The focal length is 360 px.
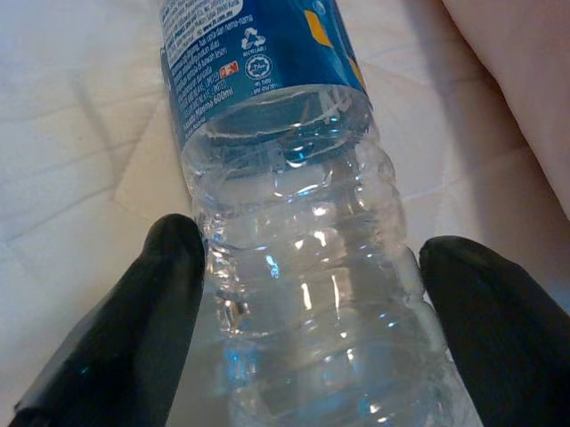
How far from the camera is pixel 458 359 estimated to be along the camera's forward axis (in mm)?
84

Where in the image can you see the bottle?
(304, 204)

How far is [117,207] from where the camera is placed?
126 millimetres

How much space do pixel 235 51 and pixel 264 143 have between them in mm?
24

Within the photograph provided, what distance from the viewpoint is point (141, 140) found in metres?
0.137

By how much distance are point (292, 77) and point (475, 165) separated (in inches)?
4.38

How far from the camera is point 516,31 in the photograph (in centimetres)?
13.0

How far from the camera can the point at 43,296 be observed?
112mm

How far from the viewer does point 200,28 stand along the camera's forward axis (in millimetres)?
97

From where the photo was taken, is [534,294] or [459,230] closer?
[534,294]

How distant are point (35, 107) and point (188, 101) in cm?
7.2

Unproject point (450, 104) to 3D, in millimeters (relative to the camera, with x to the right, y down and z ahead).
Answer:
(78, -53, 174)

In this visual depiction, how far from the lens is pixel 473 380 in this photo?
0.078 metres

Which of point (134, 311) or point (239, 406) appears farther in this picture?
point (239, 406)

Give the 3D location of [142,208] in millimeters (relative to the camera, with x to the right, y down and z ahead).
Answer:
(-51, -2, 128)

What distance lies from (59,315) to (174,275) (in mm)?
60

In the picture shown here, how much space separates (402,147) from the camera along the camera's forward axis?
0.530 feet

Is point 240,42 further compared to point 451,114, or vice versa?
point 451,114
